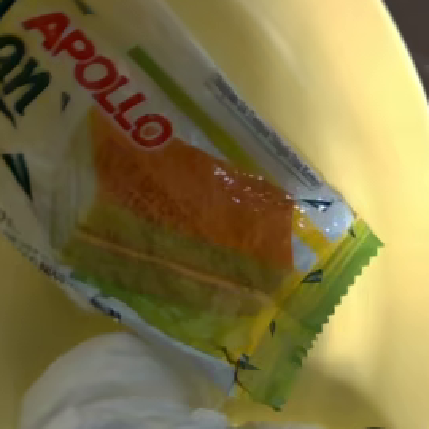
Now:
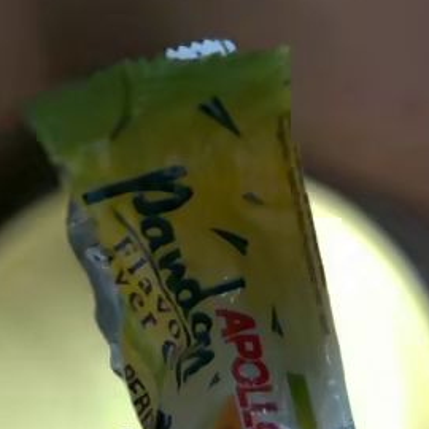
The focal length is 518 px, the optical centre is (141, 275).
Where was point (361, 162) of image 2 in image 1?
out of view
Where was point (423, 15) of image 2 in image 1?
out of view
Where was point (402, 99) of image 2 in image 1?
out of view
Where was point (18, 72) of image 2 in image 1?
out of view
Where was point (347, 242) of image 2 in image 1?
out of view
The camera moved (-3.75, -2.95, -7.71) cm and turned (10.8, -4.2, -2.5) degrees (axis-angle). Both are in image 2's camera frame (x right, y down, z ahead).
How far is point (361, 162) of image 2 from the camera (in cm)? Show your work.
Same point in image 1: out of view, so can't triangulate
Estimated depth: about 20.8 cm
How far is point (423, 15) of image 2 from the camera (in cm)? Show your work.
Same point in image 1: out of view, so can't triangulate
Estimated depth: about 22.4 cm
